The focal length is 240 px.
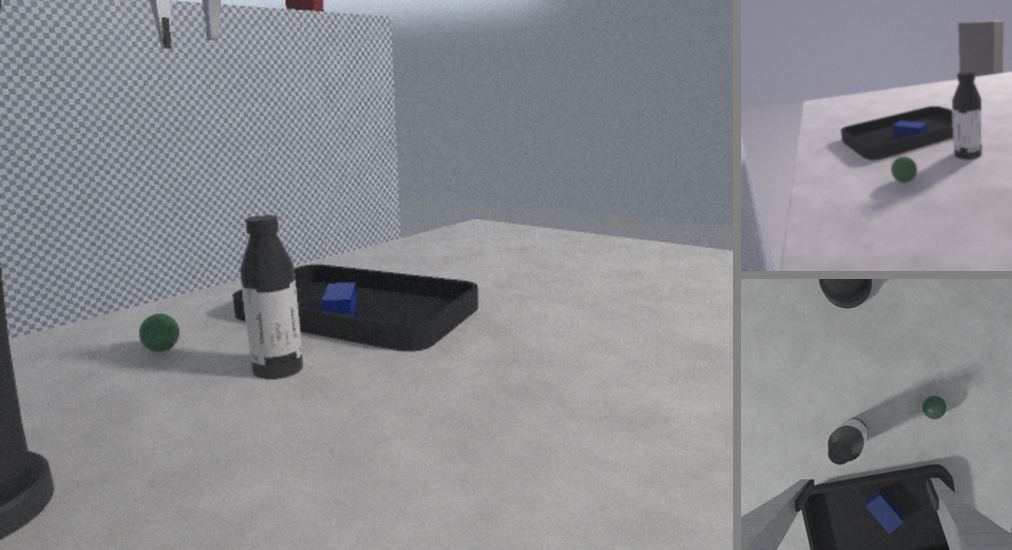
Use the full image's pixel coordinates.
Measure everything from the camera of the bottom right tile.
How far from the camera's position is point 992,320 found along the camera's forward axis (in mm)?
435

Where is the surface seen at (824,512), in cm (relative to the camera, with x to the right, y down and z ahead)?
(-10.1, 19.0, 47.9)

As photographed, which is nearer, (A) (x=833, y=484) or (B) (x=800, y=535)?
(A) (x=833, y=484)

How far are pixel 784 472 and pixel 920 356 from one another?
1.106 ft

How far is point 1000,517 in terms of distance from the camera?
0.474m

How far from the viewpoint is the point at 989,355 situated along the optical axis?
0.441 metres

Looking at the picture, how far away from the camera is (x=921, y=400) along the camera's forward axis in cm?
45.4

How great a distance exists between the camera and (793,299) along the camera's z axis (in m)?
0.441

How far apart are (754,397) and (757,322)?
5.25 inches

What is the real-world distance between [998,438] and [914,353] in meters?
0.227

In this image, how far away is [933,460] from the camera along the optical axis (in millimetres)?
465

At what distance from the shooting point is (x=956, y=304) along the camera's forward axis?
43.4cm

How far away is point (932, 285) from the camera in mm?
431

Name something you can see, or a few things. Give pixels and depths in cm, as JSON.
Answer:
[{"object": "ball", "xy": [934, 407], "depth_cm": 41.2}, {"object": "tray", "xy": [860, 529], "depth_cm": 48.0}, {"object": "bottle", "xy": [846, 441], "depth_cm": 31.8}, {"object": "block", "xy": [884, 511], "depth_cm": 44.5}]

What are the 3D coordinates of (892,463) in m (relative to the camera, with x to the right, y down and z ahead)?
(0.032, 0.095, 0.468)

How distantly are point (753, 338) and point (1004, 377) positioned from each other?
0.464 meters
